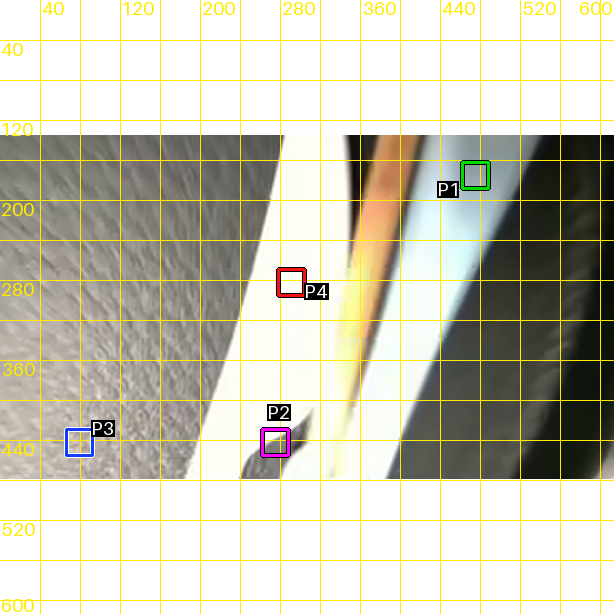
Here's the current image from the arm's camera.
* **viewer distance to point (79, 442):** 18 centimeters
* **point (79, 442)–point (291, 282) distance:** 7 centimeters
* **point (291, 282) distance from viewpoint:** 17 centimeters
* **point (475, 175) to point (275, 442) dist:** 8 centimeters
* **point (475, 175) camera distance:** 16 centimeters
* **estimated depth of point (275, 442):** 18 centimeters
